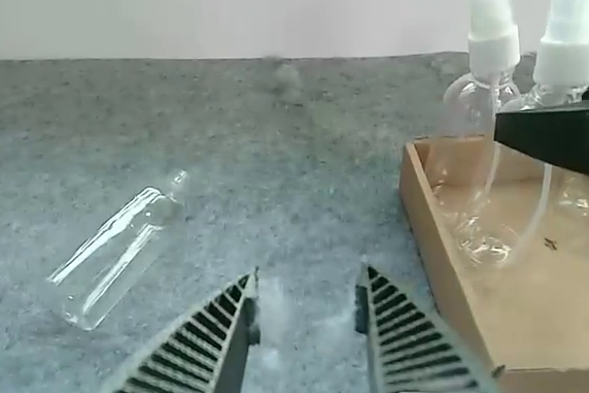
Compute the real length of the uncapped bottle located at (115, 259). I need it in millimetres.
112 mm

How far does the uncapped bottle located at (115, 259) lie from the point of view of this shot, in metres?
0.289 m

